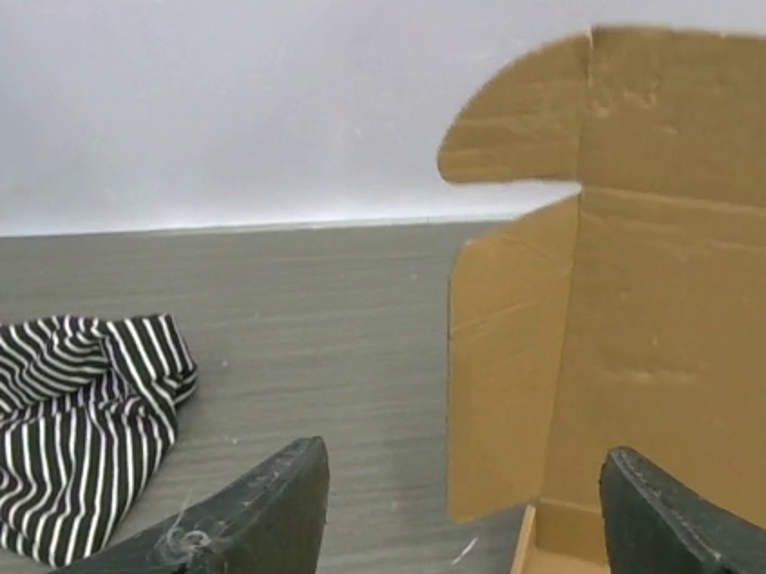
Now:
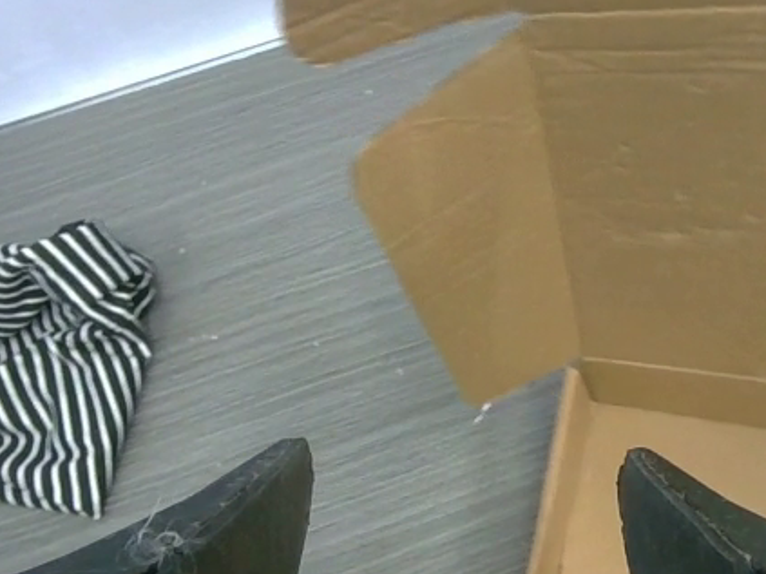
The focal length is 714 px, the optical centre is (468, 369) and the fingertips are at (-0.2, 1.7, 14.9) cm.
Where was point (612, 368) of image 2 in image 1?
[562, 511]
